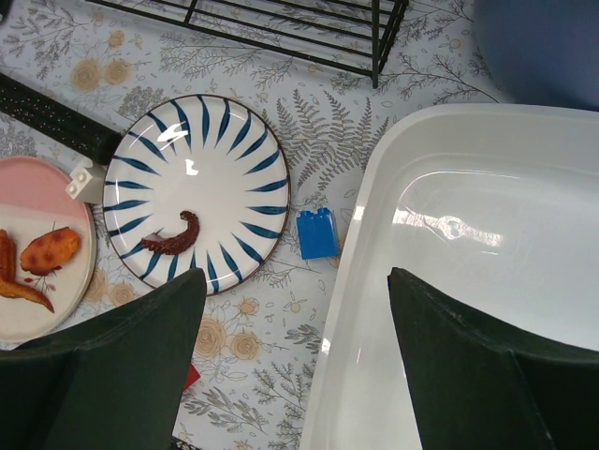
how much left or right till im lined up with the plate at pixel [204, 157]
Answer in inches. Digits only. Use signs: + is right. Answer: -3.8
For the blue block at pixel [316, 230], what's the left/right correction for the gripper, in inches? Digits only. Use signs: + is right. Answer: 0.6
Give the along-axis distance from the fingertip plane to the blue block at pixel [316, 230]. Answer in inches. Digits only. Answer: 4.9
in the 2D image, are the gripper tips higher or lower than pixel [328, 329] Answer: higher
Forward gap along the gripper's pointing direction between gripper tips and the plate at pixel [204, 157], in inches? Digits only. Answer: 8.5
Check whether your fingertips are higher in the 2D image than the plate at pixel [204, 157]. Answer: no
